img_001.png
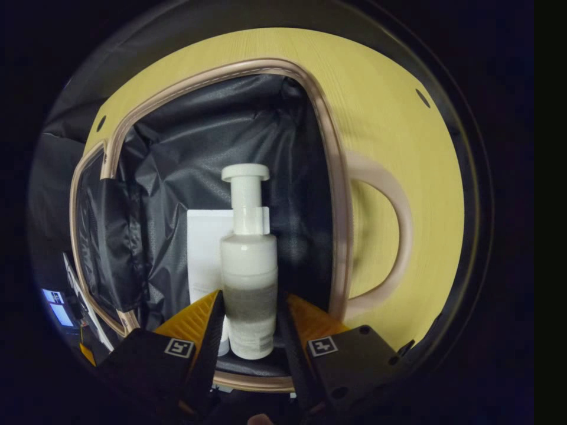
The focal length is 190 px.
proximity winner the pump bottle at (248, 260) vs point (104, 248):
the pump bottle at (248, 260)
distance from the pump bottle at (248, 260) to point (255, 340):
7.7 cm
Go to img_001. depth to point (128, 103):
19.7 cm
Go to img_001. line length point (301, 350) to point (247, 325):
5.8 cm
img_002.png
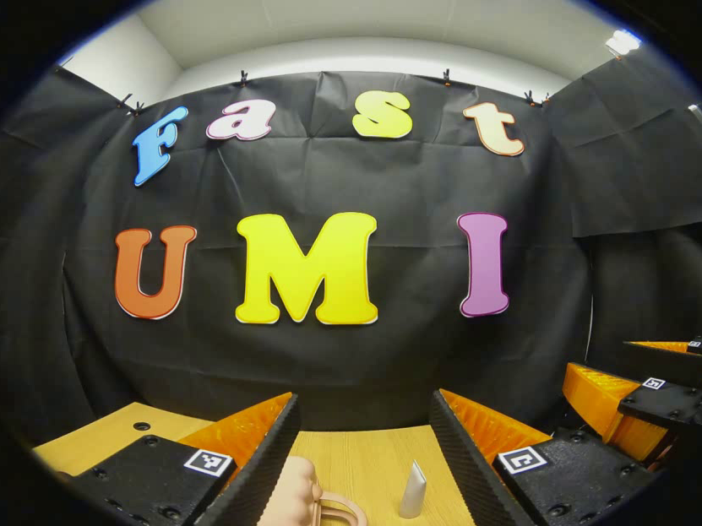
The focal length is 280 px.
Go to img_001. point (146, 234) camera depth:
21.6 cm
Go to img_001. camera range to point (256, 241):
10.8 cm
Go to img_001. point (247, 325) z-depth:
10.6 cm
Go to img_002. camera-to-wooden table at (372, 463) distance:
40.2 cm
